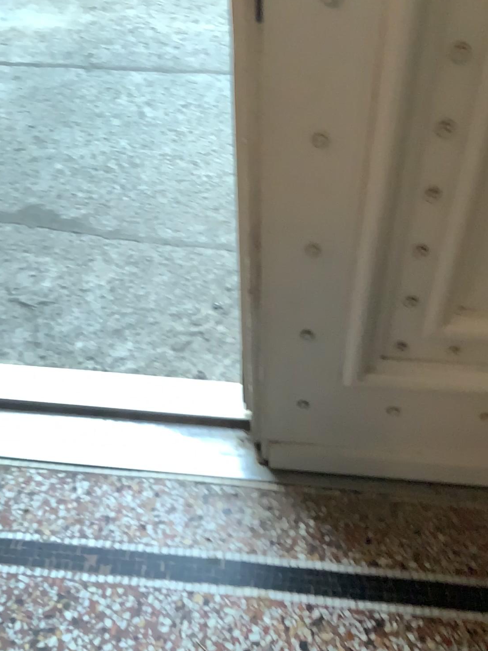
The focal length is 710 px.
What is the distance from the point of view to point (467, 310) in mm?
1173

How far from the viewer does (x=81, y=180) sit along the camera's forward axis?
2378 mm

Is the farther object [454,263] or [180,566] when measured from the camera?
[180,566]

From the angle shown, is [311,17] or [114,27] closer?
[311,17]

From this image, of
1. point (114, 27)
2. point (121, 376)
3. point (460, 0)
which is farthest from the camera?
point (114, 27)

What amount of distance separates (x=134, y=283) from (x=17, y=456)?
0.61 m

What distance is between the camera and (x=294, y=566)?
138 cm

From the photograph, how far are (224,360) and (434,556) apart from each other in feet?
2.23

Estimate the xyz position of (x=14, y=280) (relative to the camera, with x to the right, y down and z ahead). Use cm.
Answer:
(-65, -13, 202)

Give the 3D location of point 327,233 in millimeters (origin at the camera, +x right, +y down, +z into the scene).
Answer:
(129, -142, 1098)

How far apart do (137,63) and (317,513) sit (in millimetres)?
2217

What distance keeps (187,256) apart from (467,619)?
3.97 ft

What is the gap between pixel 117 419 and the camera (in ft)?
5.37

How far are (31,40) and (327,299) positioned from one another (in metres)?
2.57

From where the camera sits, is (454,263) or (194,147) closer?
(454,263)

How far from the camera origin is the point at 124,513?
1.48 metres

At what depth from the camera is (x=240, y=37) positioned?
927 millimetres

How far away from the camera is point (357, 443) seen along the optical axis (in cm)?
143

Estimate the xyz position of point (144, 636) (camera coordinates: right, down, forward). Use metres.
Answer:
(-0.18, 0.57, 1.29)

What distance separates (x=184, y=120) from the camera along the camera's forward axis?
8.68ft

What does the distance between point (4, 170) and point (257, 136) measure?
65.4 inches

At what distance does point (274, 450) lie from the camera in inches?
59.3

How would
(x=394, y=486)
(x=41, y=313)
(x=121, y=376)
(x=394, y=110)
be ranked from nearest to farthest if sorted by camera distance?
(x=394, y=110), (x=394, y=486), (x=121, y=376), (x=41, y=313)
